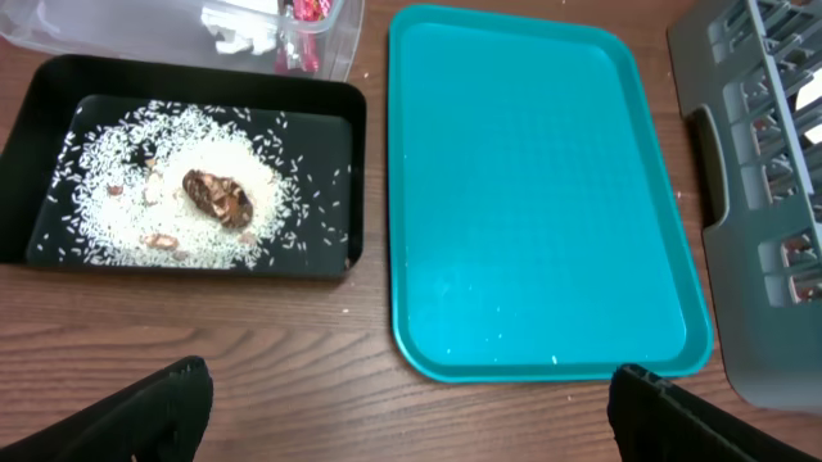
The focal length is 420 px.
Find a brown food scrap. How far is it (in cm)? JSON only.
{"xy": [218, 196], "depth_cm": 33.8}
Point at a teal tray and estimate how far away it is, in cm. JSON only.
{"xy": [546, 293], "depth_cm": 38.8}
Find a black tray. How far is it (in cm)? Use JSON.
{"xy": [78, 81], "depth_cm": 36.0}
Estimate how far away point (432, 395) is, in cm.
33.8
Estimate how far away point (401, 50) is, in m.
0.46
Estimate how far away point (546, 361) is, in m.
0.36
